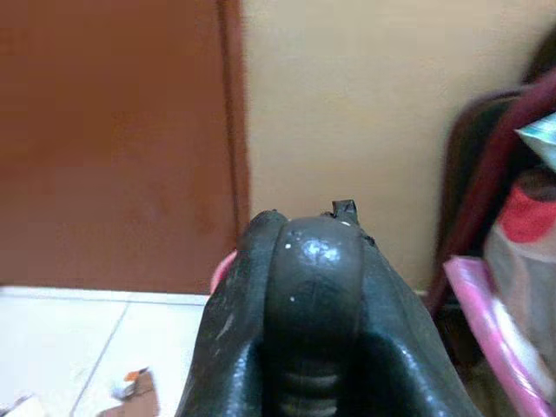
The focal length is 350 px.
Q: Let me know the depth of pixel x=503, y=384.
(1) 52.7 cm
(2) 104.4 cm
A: 1
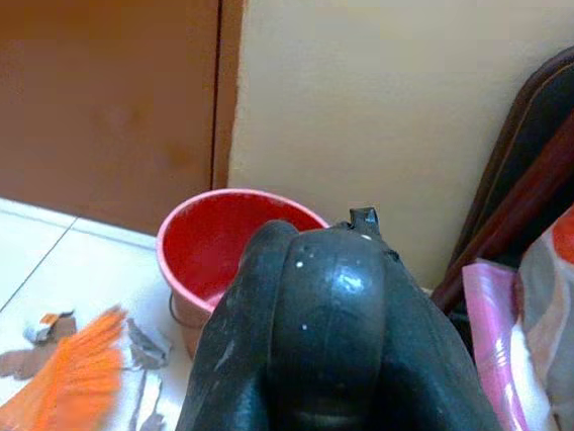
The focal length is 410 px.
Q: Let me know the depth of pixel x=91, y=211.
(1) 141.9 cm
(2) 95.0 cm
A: 2
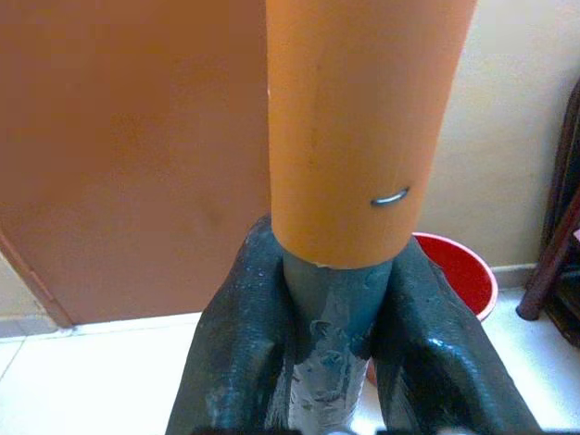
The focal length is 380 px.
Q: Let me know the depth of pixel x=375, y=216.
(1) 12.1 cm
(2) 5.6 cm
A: 2
